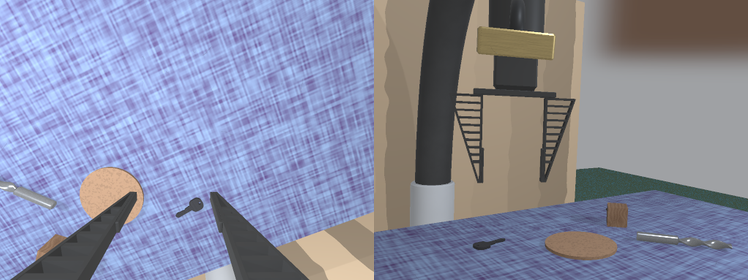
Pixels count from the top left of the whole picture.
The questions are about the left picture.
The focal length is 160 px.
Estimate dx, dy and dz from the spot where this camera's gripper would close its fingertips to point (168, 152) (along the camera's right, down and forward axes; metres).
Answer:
(-0.016, -0.031, 0.097)

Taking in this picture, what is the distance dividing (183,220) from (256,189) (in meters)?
0.13

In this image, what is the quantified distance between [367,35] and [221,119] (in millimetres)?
220

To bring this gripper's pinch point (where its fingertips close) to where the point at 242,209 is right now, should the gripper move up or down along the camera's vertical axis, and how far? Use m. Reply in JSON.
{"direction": "down", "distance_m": 0.064}

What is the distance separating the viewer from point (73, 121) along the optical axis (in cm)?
22.7

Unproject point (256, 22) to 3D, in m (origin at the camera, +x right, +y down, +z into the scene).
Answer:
(0.092, -0.154, 0.205)

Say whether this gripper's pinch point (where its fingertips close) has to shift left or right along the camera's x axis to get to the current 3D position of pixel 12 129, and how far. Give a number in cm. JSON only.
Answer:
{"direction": "left", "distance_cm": 24.5}

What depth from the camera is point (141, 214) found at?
25.4 centimetres

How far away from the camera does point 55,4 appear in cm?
20.0

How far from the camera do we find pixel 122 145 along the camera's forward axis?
0.23 metres

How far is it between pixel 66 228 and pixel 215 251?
25.4 centimetres

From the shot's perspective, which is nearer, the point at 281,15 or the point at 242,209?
the point at 281,15

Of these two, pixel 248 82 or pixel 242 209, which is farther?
pixel 242 209

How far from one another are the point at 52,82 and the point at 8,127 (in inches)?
3.82

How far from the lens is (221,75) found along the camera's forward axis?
8.50 inches

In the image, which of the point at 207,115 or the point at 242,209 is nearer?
the point at 207,115

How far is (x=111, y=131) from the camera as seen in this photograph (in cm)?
23.0

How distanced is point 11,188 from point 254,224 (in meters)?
0.38

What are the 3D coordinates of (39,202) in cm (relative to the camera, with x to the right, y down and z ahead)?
(-22.4, 9.4, 23.6)

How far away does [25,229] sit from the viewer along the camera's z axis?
25.8 cm

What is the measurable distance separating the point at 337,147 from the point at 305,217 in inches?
4.80

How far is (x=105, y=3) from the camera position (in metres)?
0.20

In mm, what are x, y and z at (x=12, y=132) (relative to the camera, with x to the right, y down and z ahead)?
(-257, -11, 230)

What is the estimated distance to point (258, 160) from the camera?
23.8 cm

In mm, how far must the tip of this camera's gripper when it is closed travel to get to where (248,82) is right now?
182
